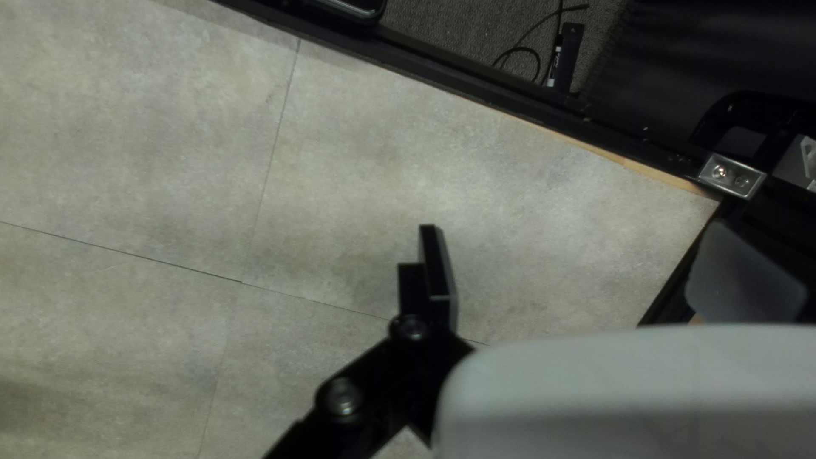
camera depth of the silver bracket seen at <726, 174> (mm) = 304
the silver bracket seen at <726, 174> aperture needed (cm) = 2.1
